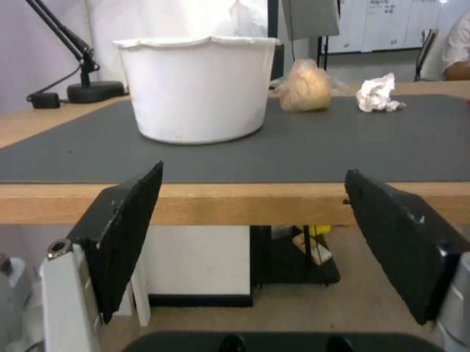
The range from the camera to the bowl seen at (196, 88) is 27 cm.
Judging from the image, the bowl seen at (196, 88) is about 18 cm long.
